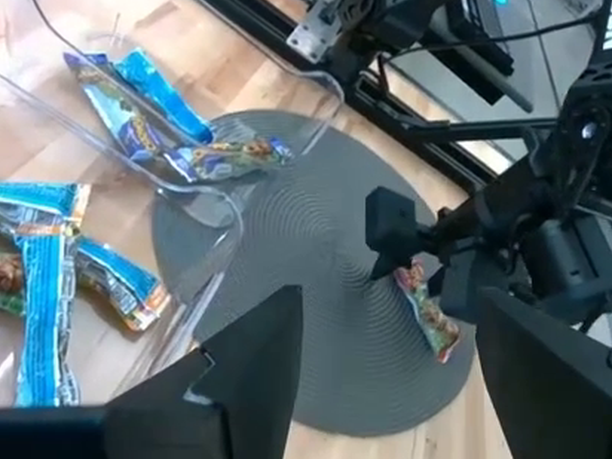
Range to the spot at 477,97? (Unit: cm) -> 94.7 centimetres
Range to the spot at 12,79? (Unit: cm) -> 41.9 centimetres
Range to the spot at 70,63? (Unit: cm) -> 46.2 centimetres
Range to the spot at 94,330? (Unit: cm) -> 33.8 centimetres
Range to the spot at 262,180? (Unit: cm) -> 50.3 centimetres
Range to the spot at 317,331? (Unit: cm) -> 42.9 centimetres
